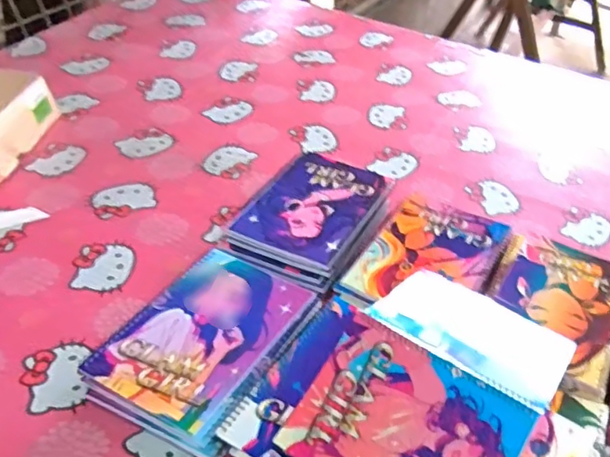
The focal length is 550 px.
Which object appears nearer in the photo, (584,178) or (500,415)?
(500,415)

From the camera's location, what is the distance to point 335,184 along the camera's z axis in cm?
80.0

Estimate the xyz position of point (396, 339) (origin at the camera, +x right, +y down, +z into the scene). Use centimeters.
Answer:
(9.0, 10.8, 52.6)

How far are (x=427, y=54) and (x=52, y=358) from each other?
2.975 ft

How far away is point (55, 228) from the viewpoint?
0.822 metres

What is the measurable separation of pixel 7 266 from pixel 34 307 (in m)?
0.089

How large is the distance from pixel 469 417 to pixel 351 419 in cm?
11.0

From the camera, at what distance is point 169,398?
56.9 centimetres

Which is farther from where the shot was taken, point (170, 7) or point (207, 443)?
point (170, 7)

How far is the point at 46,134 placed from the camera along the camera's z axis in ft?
3.202

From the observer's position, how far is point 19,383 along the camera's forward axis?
644 millimetres

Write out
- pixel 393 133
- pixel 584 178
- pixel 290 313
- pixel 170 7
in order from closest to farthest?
1. pixel 290 313
2. pixel 584 178
3. pixel 393 133
4. pixel 170 7

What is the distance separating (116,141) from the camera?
963 mm

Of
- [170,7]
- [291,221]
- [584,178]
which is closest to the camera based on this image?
[291,221]

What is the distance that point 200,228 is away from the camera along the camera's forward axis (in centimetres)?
81.6

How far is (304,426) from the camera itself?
51.8 centimetres

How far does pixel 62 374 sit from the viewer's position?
64.5 cm

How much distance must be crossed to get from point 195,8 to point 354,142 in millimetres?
647

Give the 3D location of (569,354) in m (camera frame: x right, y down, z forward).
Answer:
(0.283, 0.135, 0.545)

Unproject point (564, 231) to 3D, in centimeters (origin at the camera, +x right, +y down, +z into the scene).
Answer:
(38.1, 0.3, 75.4)

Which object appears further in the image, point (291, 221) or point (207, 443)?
point (291, 221)

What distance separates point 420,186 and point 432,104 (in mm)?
257

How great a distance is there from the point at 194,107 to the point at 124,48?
0.905ft
